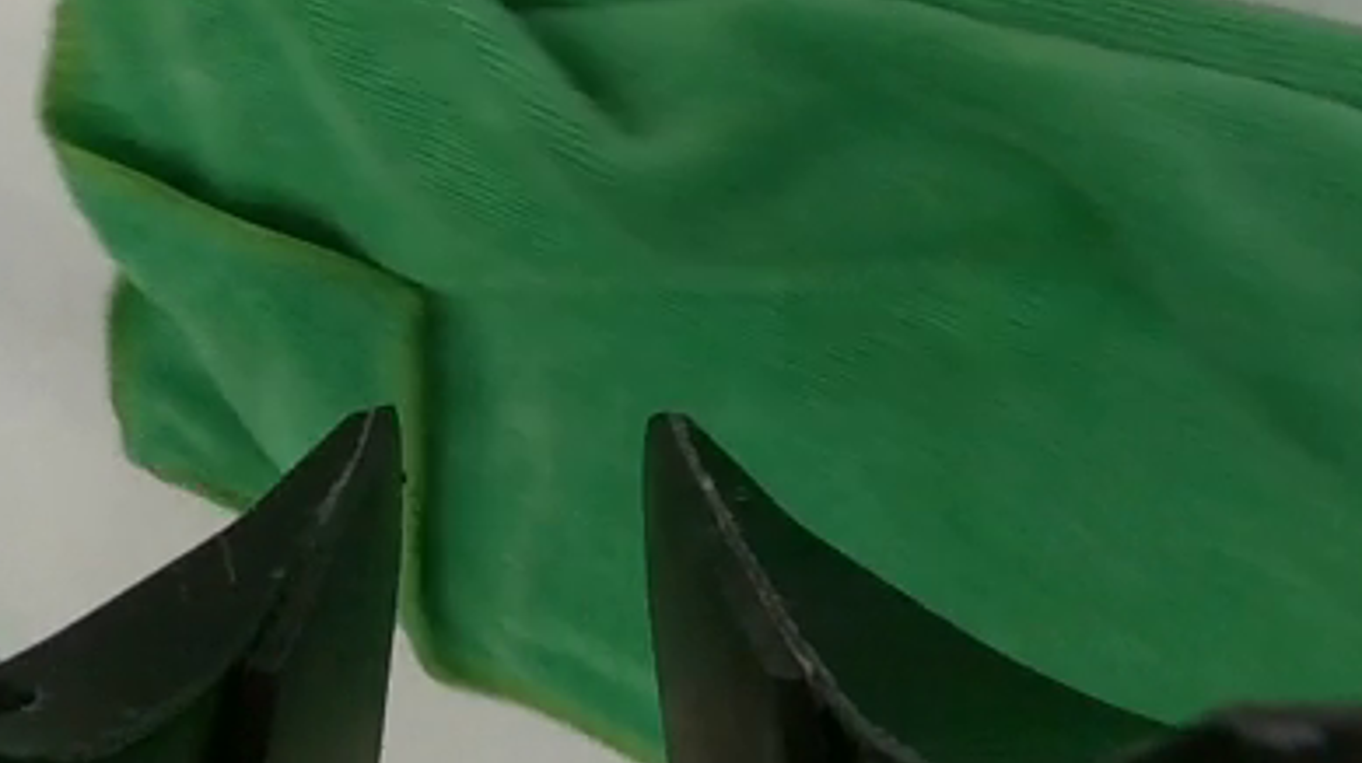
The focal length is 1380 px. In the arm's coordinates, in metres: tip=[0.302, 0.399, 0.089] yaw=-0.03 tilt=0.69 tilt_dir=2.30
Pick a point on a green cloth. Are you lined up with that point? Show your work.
Green cloth: pixel (1178, 327)
Spot straight below the gripper: (751, 249)
Offset right in the picture ≈ 0.059 m
Offset up in the picture ≈ 0.000 m
Picture right, in the arm's axes = (cos(yaw), sin(yaw)) = (cos(-0.03), sin(-0.03)) = (1.000, -0.030)
Picture up, in the arm's axes = (-sin(yaw), cos(yaw)) = (0.030, 1.000)
Move = offset right × picture right + offset up × picture up = 0.059 × (1.000, -0.030) + 0.000 × (0.030, 1.000) = (0.059, -0.002) m
Goal = tip + move = (0.302, 0.399) + (0.059, -0.002) = (0.361, 0.397) m
Distance to move = √(0.059² + (-0.002)²) = 0.059 m
Lined up (within 0.02 m)? 0.059 ≥ 0.02, so no
